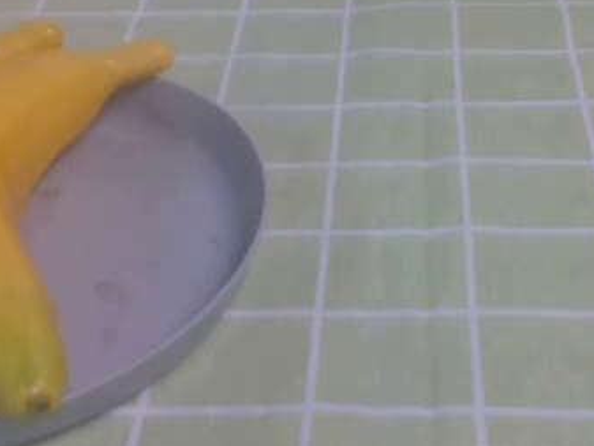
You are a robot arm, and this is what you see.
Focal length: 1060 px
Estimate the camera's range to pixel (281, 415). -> 308 millimeters
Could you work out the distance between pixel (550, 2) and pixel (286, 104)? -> 152 millimeters
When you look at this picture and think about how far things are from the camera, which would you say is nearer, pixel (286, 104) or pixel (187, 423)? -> pixel (187, 423)
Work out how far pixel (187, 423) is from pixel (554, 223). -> 151 millimeters
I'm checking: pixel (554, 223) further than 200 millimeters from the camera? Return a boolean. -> true
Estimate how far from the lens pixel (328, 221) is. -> 380 millimeters
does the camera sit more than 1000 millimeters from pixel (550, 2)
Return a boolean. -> false
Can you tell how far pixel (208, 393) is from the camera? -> 316 millimeters
